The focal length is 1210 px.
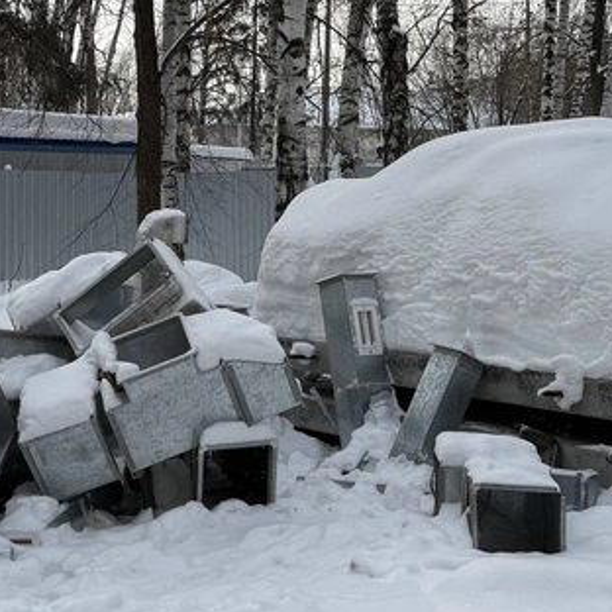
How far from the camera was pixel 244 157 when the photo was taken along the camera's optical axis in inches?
791

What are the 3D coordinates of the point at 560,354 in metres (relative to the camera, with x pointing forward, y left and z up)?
(4.56, -0.96, -0.18)

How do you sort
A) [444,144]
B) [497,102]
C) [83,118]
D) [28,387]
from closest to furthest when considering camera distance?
[28,387]
[444,144]
[83,118]
[497,102]

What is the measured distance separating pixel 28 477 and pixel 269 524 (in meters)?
1.08

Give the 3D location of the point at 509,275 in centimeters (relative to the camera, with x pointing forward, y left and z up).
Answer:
(480, -81, 12)

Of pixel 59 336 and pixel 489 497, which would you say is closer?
pixel 489 497

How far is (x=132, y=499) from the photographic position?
4.77m

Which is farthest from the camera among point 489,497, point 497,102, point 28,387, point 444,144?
point 497,102

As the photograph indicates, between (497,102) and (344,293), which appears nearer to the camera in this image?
(344,293)

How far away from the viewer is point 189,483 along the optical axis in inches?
185

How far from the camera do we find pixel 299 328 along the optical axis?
585 cm

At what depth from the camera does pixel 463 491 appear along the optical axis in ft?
14.1

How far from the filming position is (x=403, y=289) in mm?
5286

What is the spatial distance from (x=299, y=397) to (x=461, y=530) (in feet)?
2.92

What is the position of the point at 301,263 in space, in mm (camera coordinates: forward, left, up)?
(5882, 23, 206)

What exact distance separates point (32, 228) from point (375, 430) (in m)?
12.1

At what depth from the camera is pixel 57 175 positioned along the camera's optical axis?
16.7 meters

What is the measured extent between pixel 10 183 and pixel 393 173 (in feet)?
37.4

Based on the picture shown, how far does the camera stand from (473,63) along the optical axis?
39439 mm

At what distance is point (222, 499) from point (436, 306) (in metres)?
1.22

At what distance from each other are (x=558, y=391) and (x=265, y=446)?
1106 millimetres

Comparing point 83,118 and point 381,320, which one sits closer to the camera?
point 381,320

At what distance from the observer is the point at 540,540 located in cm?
392
